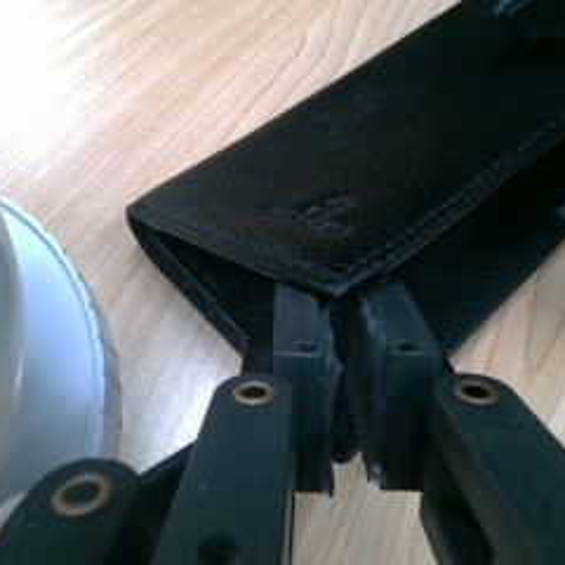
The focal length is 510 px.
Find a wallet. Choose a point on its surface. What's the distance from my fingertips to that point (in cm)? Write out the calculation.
Where the fingertips would meet: at (326, 316), depth ~ 11.4 cm
Wallet: at (401, 182), depth ~ 11.3 cm
Ahead = object depth - fingertip depth = 11.3 - 11.4 = -0.1 cm
Right of the fingertips ~ 1.7 cm
Down from the fingertips ~ -3.0 cm
Straight-line distance = sqrt(ahead**2 + right**2 + down**2) = sqrt((-0.1)**2 + 1.7**2 + (-3.0)**2) = 3.4 cm
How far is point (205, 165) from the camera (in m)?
0.149
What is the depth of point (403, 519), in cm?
13.2
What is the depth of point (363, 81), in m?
0.168
